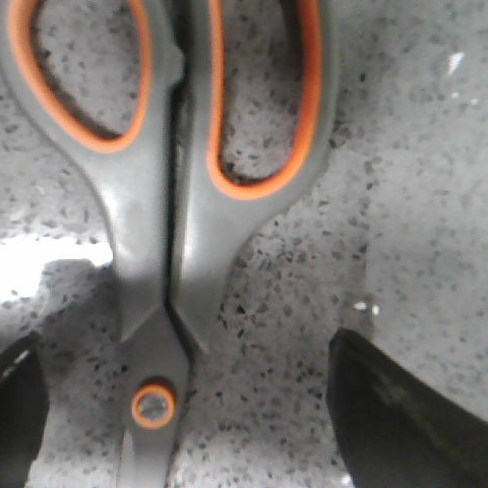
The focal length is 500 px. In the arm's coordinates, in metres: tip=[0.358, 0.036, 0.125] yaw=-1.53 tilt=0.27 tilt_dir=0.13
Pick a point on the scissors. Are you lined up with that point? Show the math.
Scissors: at (177, 241)
Going straight down, the gripper lands at: (192, 359)
Offset right in the image ≈ -0.002 m
Offset up in the image ≈ 0.030 m
Image right, in the arm's axes = (cos(yaw), sin(yaw)) = (cos(-1.53), sin(-1.53)) = (0.041, -0.999)
Image up, in the arm's axes = (-sin(yaw), cos(yaw)) = (0.999, 0.041)
Move = offset right · image right + offset up · image up = -0.002 · (0.041, -0.999) + 0.030 · (0.999, 0.041) = (0.030, 0.003) m
Goal = tip + move = (0.358, 0.036) + (0.030, 0.003) = (0.388, 0.039) m
Distance to move = √(0.030² + 0.003²) = 0.030 m
Lined up (within 0.02 m)? 0.030 ≥ 0.02, so no
